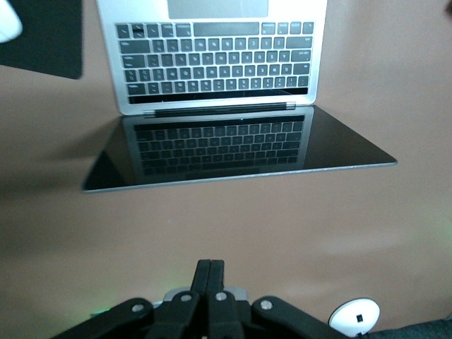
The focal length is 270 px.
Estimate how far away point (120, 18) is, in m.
0.346
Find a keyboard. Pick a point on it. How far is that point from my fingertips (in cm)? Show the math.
Where the fingertips would meet: at (211, 276), depth ≈ 16.4 cm
Keyboard: at (182, 59), depth ≈ 37.9 cm
Forward = object depth - fingertip depth = 37.9 - 16.4 = 21.5 cm
Right of the fingertips ≈ -5.3 cm
Down from the fingertips ≈ -21.9 cm
Distance = sqrt(forward^2 + right^2 + down^2) = sqrt(21.5^2 + (-5.3)^2 + (-21.9)^2) = 31.1 cm
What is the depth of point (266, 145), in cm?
31.2
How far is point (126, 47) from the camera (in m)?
0.361
